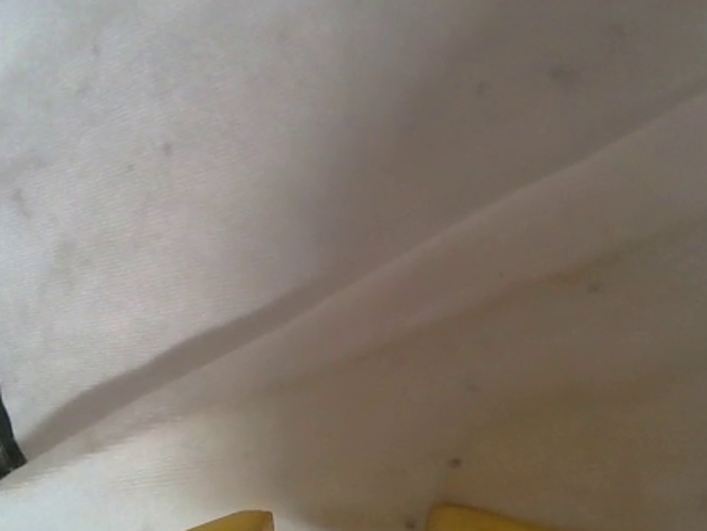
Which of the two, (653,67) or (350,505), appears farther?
(350,505)

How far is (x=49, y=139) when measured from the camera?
0.393 ft

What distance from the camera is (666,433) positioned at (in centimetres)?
7.4

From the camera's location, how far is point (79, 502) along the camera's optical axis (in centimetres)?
12.8

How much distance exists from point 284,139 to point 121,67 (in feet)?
0.115

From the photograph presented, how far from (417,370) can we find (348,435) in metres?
0.016

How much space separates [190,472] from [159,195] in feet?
0.160

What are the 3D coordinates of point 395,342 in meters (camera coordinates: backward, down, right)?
(-0.090, 0.011, 0.006)

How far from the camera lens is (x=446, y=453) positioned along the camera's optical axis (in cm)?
8.8

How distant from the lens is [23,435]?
0.442 ft

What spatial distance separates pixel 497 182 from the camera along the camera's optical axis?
0.080 m

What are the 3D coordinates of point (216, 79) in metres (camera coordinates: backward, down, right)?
(-0.100, -0.028, -0.021)

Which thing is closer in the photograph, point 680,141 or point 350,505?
point 680,141

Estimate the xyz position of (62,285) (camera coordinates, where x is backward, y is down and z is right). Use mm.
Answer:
(-123, 4, -56)

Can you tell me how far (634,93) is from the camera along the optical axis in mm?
72

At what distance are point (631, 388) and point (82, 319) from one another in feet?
0.315

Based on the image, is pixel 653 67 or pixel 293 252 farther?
pixel 293 252

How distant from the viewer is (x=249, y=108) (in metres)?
0.097

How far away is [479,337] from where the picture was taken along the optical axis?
0.276ft

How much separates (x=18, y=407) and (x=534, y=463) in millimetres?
109
